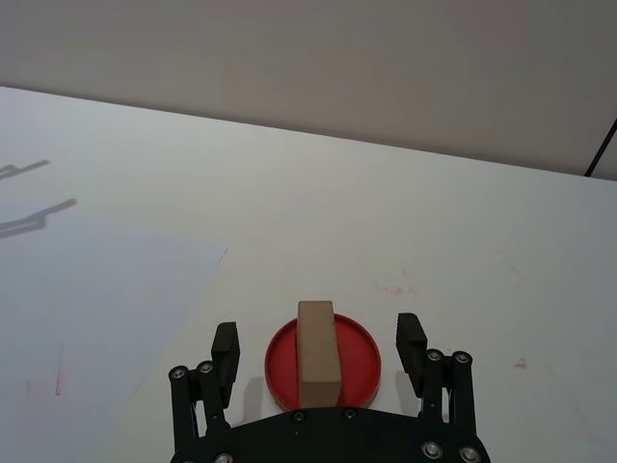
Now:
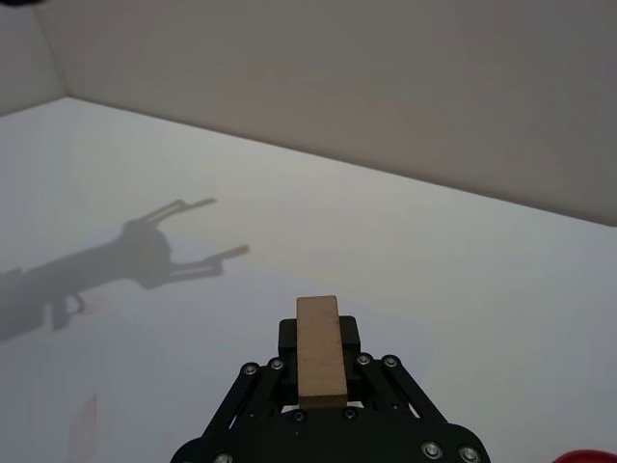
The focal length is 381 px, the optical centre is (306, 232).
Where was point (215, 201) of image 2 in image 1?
[48, 162]
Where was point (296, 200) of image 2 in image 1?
[131, 152]
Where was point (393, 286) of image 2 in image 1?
[205, 215]
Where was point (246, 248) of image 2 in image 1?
[72, 201]
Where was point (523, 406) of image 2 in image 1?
[287, 289]
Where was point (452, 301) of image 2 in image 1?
[253, 220]
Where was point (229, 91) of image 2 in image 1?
[59, 49]
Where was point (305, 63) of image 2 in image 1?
[123, 15]
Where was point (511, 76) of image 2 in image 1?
[297, 17]
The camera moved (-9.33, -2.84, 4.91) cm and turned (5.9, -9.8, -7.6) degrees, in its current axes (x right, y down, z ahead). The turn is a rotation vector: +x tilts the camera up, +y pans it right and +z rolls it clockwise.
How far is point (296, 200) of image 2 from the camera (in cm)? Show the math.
Match in image 1: (131, 152)
Lens distortion: small
With the camera's turn undone = (131, 152) rotated by (-5.9, 9.8, 7.6) degrees = (215, 179)
Disparity in x = 215 - 296 = -81 px
Pixels from centre = 215 - 306 = -91 px
Depth = (focal length × move right - pixels from centre × move ahead) / disparity = (381 × (-9.33) - (-91) × 4.91) / (-81) = (-3554.73 - (-446.81)) / (-81) = -3107.92 / (-81) = 38.4 cm
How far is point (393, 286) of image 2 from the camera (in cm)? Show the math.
Match in image 1: (205, 215)
Lens distortion: small
With the camera's turn undone = (205, 215) rotated by (-5.9, 9.8, 7.6) degrees = (273, 246)
Disparity in x = 273 - 393 = -120 px
Pixels from centre = 273 - 306 = -33 px
Depth = (focal length × move right - pixels from centre × move ahead) / disparity = (381 × (-9.33) - (-33) × 4.91) / (-120) = (-3554.73 - (-162.03)) / (-120) = -3392.7 / (-120) = 28.3 cm
